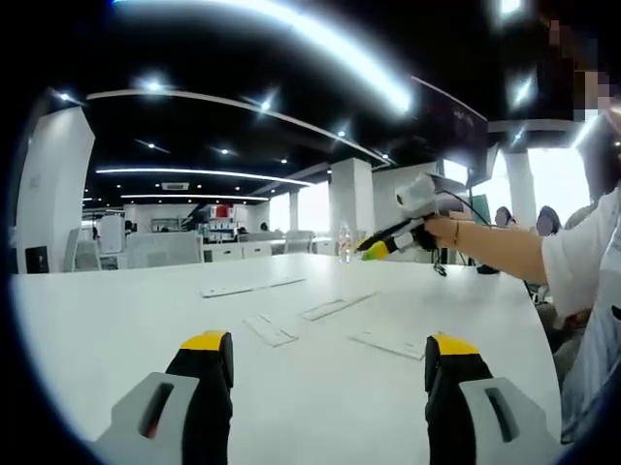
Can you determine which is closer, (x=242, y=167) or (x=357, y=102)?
(x=357, y=102)

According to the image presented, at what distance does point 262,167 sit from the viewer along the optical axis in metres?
4.894

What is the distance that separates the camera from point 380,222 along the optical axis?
5.360 m

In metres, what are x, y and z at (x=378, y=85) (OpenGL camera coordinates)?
(0.726, 2.050, -2.100)

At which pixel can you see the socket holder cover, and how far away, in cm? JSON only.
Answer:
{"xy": [269, 330], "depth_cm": 26.8}

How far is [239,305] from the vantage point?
36.4cm

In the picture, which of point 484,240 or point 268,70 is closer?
point 484,240

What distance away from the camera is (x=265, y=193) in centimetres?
594.1

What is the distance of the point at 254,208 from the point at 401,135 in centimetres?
446.5

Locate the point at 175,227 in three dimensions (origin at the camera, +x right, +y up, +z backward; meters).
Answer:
(-4.747, 0.385, -5.258)

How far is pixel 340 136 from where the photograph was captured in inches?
132.13

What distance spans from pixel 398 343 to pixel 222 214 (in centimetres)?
634.6

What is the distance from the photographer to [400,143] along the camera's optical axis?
3729 millimetres

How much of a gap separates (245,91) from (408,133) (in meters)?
2.895

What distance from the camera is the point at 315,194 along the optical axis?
5859 mm

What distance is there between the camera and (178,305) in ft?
1.059

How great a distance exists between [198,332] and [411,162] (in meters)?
5.339

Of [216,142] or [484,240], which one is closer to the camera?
[484,240]
